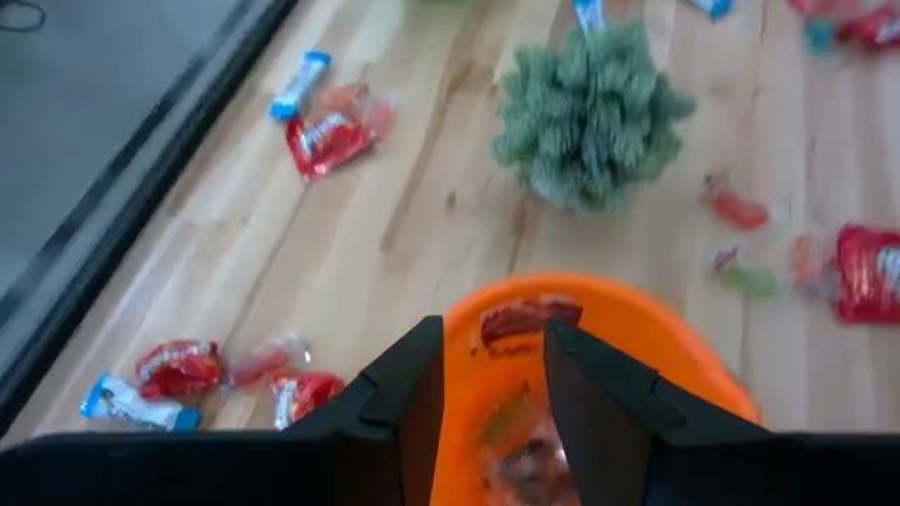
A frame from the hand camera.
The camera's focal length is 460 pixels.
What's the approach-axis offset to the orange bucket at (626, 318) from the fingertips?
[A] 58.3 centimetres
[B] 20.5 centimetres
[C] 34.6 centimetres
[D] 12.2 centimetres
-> D
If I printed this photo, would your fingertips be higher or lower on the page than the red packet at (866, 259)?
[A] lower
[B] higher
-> A
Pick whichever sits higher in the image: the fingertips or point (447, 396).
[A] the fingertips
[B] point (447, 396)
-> A
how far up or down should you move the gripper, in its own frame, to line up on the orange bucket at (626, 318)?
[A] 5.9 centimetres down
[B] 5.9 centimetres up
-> A
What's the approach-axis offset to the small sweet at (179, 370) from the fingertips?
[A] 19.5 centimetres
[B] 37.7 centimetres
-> A
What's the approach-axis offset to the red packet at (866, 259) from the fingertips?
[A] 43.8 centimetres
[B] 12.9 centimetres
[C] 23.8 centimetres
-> C
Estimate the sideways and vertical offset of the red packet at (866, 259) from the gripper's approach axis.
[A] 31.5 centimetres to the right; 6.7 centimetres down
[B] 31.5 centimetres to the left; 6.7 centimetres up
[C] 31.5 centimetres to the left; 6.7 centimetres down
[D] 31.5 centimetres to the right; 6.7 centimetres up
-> A
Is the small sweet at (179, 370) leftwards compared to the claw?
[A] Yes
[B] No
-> A
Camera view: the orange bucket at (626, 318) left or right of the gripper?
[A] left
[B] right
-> B
